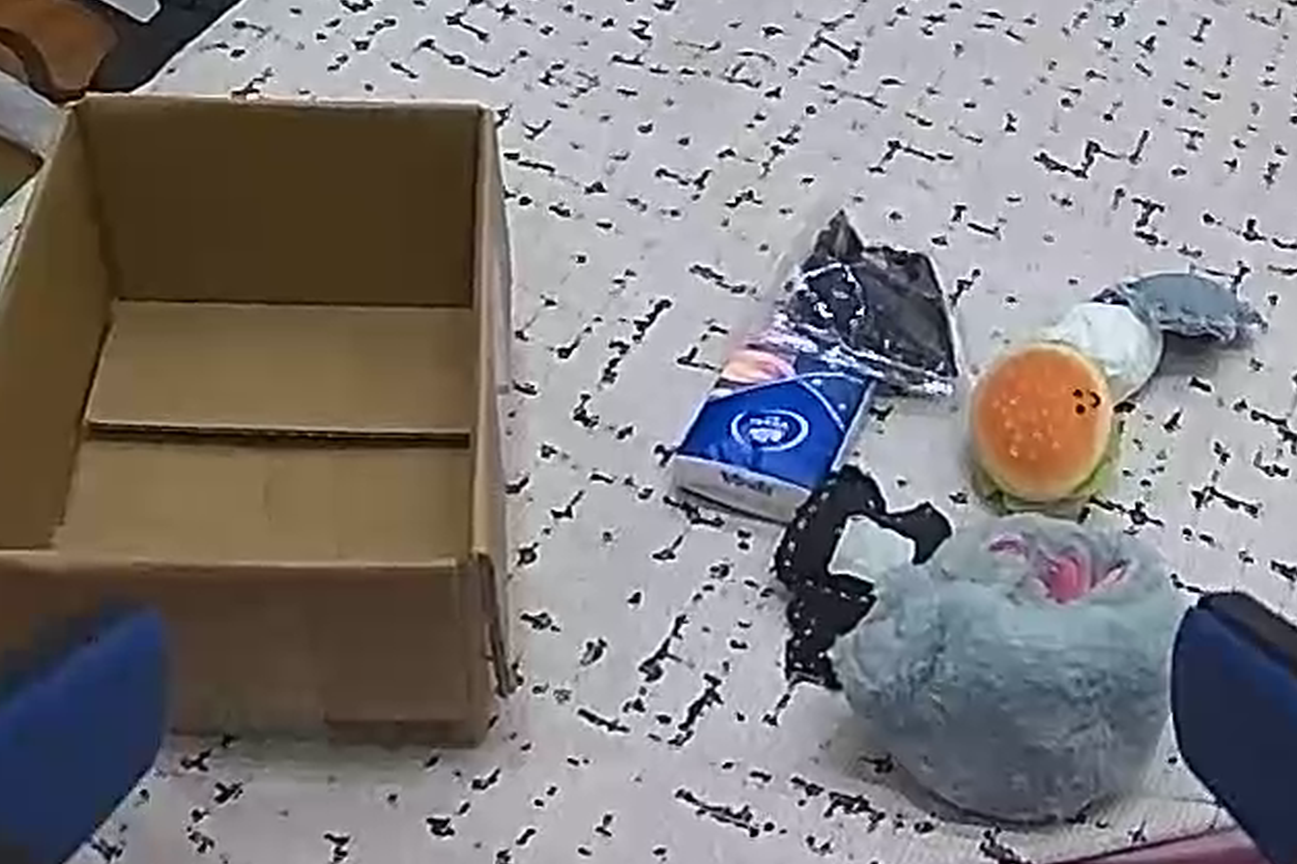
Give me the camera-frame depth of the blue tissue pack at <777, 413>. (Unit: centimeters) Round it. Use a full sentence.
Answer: The camera sees the blue tissue pack at <777, 413> at a depth of 51 centimeters.
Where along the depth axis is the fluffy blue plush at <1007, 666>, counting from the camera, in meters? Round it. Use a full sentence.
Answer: The camera is separated from the fluffy blue plush at <1007, 666> by 0.39 meters.
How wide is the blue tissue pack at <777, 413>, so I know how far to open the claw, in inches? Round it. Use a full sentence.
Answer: Width-wise, the blue tissue pack at <777, 413> comes in at 2 inches.
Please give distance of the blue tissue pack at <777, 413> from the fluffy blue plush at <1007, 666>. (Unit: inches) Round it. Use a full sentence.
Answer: The direct distance between the blue tissue pack at <777, 413> and the fluffy blue plush at <1007, 666> works out to 6 inches.
